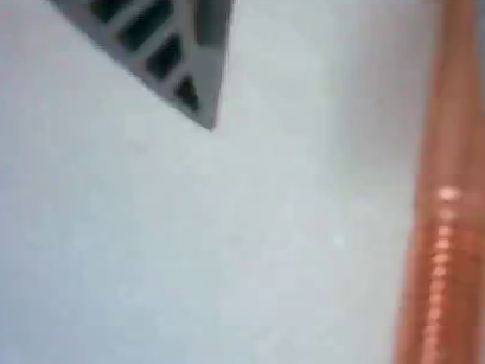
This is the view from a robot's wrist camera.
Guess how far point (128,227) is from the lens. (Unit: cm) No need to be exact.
15 cm.
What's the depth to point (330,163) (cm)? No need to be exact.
14 cm.
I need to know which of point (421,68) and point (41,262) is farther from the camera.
Point (41,262).
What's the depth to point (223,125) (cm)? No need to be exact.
13 cm.
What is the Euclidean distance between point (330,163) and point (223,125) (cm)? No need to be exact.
3 cm.
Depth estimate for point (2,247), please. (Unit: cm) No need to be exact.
15 cm.
